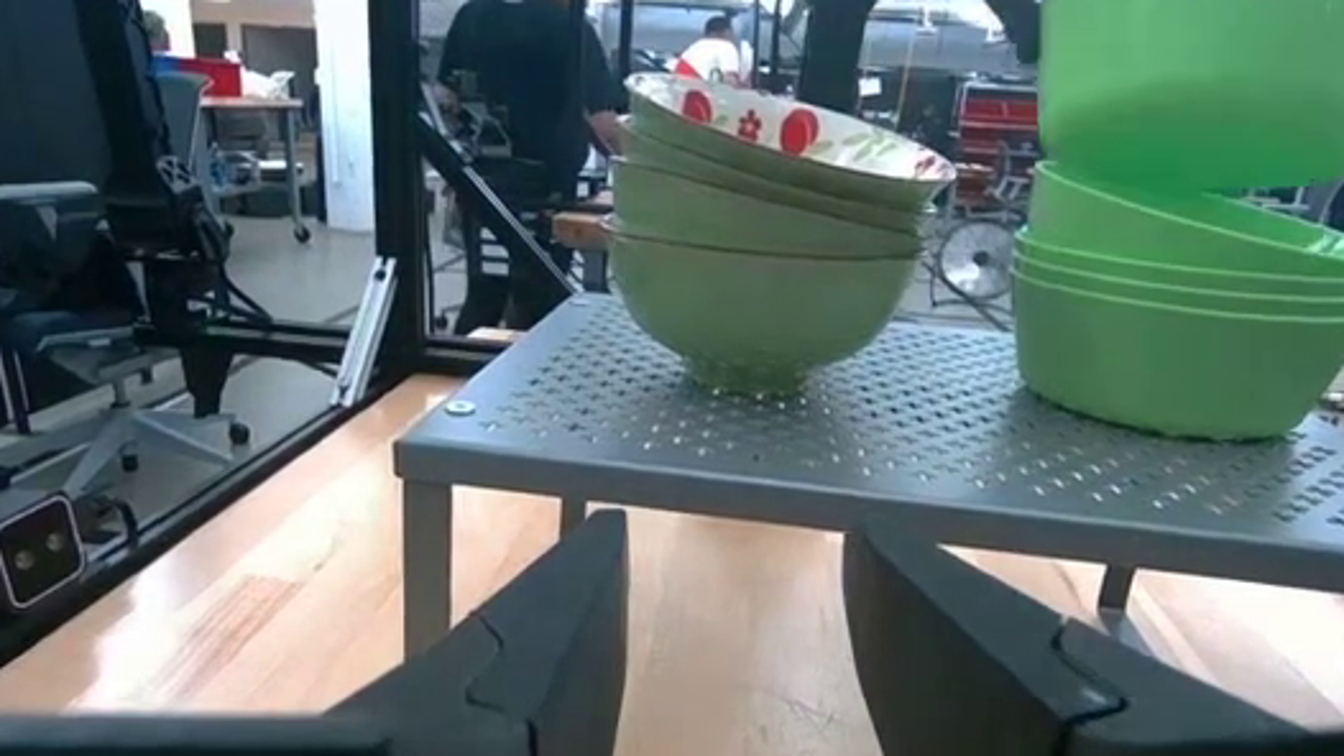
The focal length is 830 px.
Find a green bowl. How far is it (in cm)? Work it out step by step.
Location: (1174, 371)
Edges: (1184, 436), (1196, 309)
Size in pixels = √((1196 − 1184)² + (436 − 309)²) = 128 px
Real size ≈ 4.5 cm
Distance = focal length × real size ÷ size in pixels = 830 × 4.5 ÷ 128 = 29.2 cm
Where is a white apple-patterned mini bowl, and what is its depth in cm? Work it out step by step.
Location: (798, 162)
Edges: (633, 96), (944, 187)
Size in pixels = √((944 − 633)² + (187 − 96)²) = 324 px
Real size ≈ 11.2 cm
Distance = focal length × real size ÷ size in pixels = 830 × 11.2 ÷ 324 = 28.7 cm
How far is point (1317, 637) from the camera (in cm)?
46.6
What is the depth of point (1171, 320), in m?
0.276
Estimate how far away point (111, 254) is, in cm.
91.3
